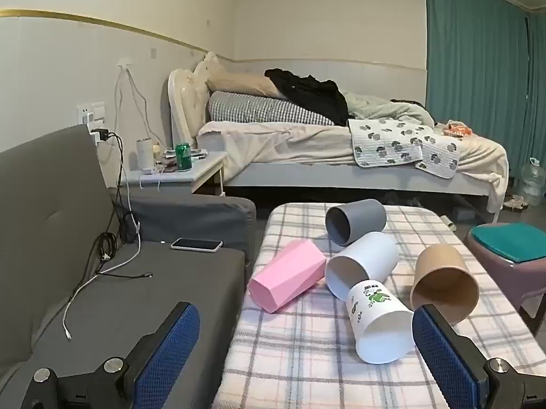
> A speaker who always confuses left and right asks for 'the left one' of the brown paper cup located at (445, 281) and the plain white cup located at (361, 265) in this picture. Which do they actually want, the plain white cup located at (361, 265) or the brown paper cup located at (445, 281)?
the brown paper cup
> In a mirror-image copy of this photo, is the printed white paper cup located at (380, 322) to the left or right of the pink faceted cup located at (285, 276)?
left
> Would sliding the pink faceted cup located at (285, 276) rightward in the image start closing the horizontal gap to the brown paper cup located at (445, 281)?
yes
